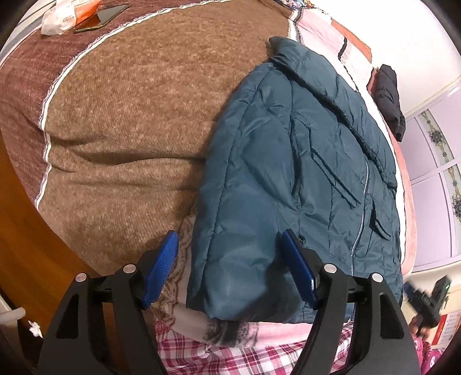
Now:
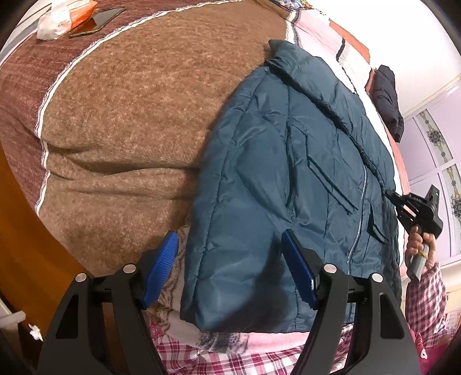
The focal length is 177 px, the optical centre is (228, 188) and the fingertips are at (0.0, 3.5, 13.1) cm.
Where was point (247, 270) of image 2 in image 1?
[256, 255]
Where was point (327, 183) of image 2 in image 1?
[330, 175]
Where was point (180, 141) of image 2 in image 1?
[186, 131]
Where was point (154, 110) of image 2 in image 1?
[160, 102]
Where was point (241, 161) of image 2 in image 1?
[247, 150]
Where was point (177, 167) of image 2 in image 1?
[183, 157]
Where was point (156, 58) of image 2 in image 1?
[162, 52]
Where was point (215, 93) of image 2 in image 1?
[219, 87]
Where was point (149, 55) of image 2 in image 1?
[154, 49]
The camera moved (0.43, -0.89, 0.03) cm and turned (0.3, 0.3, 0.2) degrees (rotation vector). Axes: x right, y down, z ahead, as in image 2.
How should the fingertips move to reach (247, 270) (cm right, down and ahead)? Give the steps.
Same point in image 1: (256, 255)
Lens distortion: too large to triangulate
Depth by eye ≈ 9.3 cm
Right of the camera ≈ 1.1 cm
Down from the camera ≈ 4.7 cm
From the fingertips = (right, down, depth) - fingertips = (1.1, 4.7, 9.3) - (0.0, 3.5, 13.1) = (1.1, 1.2, -3.8) cm
Is that point where the fingertips would close? maybe
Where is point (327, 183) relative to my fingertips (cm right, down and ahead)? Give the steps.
Same point in image 1: (330, 175)
Lens distortion: too large to triangulate
Depth by eye ≈ 19.8 cm
Right of the camera ≈ 12.4 cm
Down from the camera ≈ -0.7 cm
From the fingertips = (right, down, depth) - fingertips = (12.4, -0.7, 19.8) - (0.0, 3.5, 13.1) = (12.4, -4.2, 6.7) cm
Is that point where the fingertips would close? no
